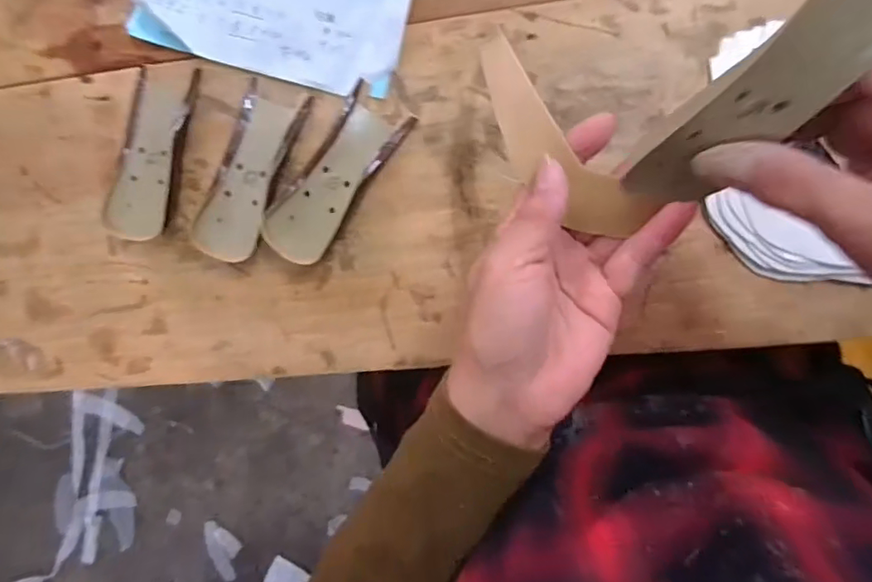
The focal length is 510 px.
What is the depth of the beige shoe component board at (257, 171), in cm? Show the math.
Edge pixels: (280, 94), (218, 260)
Physical size ≈ 12.2 cm
Apparent size = √((280 - 218)² + (260 - 94)²) = 177 px
Depth = focal length · physical size / apparent size = 510 · 12.2 / 177 = 35.2 cm
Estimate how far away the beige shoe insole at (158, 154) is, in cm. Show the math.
Edge pixels: (174, 66), (128, 241)
Physical size ≈ 12.6 cm
Apparent size = √((174 - 128)² + (241 - 66)²) = 181 px
Depth = focal length · physical size / apparent size = 510 · 12.6 / 181 = 35.5 cm
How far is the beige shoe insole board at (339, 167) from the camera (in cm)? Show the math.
Edge pixels: (381, 113), (280, 258)
Physical size ≈ 11.9 cm
Apparent size = √((381 - 280)² + (258 - 113)²) = 177 px
Depth = focal length · physical size / apparent size = 510 · 11.9 / 177 = 34.3 cm
